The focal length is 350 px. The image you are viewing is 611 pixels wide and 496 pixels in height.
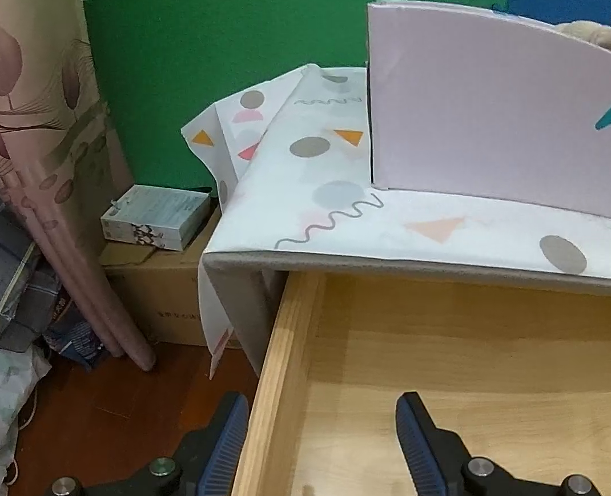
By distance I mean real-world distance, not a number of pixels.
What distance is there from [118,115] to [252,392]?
0.58 meters

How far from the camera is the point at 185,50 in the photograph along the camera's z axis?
19.00 inches

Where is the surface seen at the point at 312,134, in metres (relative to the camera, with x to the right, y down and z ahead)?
(0.005, -0.095, 0.284)

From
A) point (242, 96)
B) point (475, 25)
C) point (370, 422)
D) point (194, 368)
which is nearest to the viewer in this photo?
point (475, 25)

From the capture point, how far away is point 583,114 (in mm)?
143

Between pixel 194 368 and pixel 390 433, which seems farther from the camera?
pixel 194 368

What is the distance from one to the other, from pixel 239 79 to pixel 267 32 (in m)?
0.09

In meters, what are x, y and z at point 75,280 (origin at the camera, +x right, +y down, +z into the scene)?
(-0.348, 0.035, 0.448)

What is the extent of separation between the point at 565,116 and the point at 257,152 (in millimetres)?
222

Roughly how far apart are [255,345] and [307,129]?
184 mm

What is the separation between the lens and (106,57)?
1.570 feet

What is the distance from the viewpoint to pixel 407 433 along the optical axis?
0.301ft

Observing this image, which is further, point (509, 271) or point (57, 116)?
point (57, 116)

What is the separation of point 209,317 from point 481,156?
22.0 cm

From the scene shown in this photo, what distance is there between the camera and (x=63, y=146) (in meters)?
0.36

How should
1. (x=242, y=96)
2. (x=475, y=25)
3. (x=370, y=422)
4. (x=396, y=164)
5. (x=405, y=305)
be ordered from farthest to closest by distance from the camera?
1. (x=242, y=96)
2. (x=405, y=305)
3. (x=370, y=422)
4. (x=396, y=164)
5. (x=475, y=25)

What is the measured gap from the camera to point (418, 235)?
7.10 inches

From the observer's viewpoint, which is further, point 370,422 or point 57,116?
point 57,116

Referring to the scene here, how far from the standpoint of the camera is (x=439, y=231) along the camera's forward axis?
7.12 inches

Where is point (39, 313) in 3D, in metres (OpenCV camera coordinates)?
(-0.509, 0.099, 0.520)

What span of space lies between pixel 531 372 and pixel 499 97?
22.7 centimetres

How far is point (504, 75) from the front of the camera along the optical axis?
0.15 metres

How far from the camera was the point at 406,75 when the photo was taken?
0.541ft
